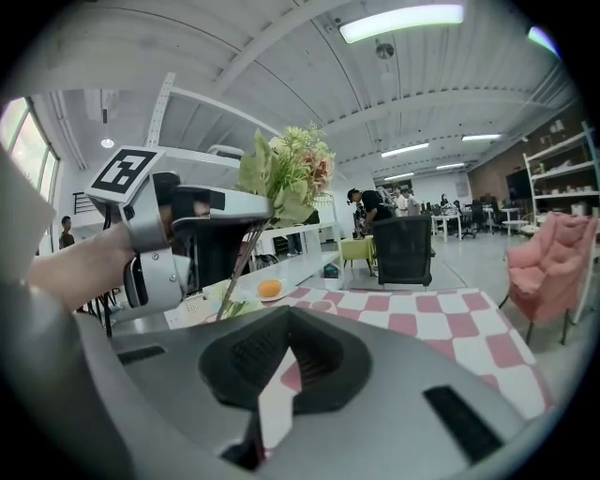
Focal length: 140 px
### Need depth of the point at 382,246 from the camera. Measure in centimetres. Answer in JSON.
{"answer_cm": 110.3}

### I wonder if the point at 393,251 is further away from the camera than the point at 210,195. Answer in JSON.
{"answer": true}

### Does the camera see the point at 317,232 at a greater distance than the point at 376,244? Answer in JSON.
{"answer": true}

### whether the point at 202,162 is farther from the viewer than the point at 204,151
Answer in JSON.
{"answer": false}

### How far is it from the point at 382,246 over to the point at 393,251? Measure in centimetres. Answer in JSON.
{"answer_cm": 10.1}

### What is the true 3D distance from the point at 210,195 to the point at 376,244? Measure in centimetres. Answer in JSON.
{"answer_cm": 130.8}

